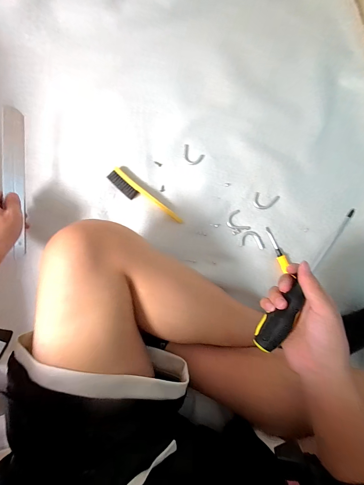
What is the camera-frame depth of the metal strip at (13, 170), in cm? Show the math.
Edge pixels: (13, 107), (15, 252)
Physical size parallel to the image plane ≈ 25.4 cm
Apparent size = √((15 − 13)² + (252 − 107)²) = 145 px
Focal length ≈ 230 px
Distance = focal length × physical size ÷ apparent size = 230 × 25.4 ÷ 145 = 40.3 cm
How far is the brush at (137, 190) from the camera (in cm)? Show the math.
Edge pixels: (114, 168), (179, 223)
Physical size parallel to the image plane ≈ 16.8 cm
Apparent size = √((179 − 114)² + (223 − 168)²) = 85 px
Distance = focal length × physical size ÷ apparent size = 230 × 16.8 ÷ 85 = 45.5 cm
